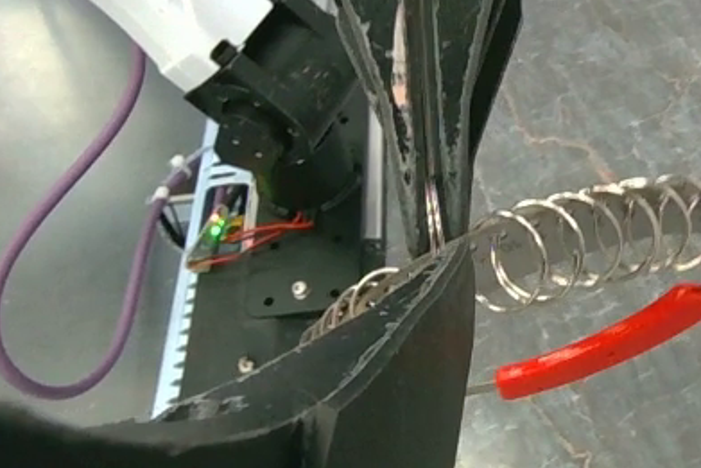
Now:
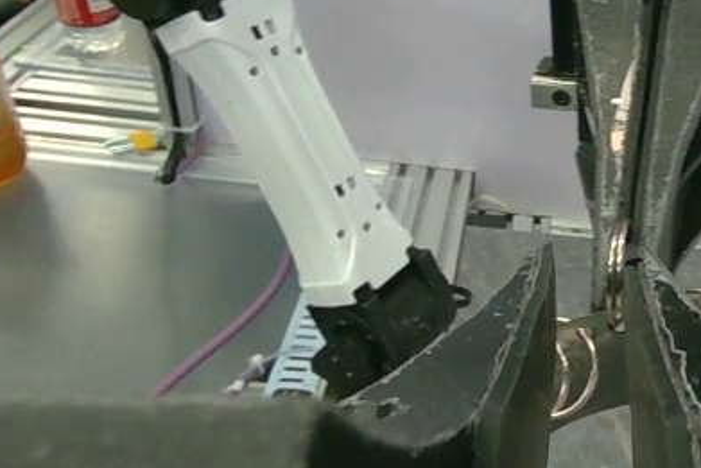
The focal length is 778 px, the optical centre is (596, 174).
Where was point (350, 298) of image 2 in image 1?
[211, 65]
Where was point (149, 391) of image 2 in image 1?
[71, 217]
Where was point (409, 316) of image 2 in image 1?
[298, 68]
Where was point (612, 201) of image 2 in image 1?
moved
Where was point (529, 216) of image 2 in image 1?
out of view
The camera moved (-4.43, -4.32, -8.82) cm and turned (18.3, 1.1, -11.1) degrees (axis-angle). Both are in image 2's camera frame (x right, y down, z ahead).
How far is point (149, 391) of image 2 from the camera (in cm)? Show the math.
Match in image 1: (71, 217)
Lens distortion: small
Without the rotation = (71, 217) rotated by (-18.3, -1.1, 11.1) degrees = (-1, 366)
Parallax in x = -1 - 149 = -150 px
Pixels from centre = -1 - 596 = -597 px
Depth = (focal length * move right - pixels from centre * move ahead) / parallax = (778 * (-4.43) - (-597) * (-8.82)) / (-150) = (-3446.54 - 5265.54) / (-150) = -8712.08 / (-150) = 58.1 cm
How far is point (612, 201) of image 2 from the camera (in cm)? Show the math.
Match in image 1: it moved, so can't triangulate
Depth by eye ~ 17.2 cm
